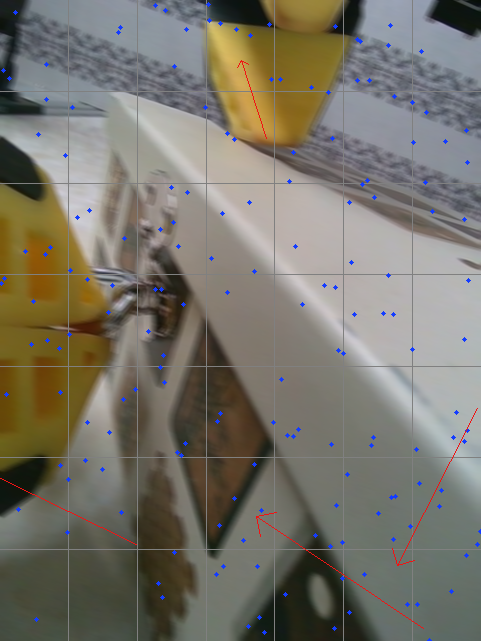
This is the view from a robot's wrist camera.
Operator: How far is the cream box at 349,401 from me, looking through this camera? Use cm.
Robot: 3.8
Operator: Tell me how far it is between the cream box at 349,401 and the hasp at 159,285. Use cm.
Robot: 5.9
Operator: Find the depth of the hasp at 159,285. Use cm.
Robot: 8.8
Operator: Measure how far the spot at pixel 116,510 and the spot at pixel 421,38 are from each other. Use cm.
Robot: 73.9
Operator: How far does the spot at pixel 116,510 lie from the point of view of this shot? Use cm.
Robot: 10.1
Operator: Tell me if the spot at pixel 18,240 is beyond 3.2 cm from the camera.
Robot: yes
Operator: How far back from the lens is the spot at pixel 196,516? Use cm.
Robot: 6.5
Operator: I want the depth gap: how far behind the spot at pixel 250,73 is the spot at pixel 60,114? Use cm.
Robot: 38.8
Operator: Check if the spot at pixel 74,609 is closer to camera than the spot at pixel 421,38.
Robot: yes
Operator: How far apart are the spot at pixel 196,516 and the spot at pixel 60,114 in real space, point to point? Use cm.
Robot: 60.9
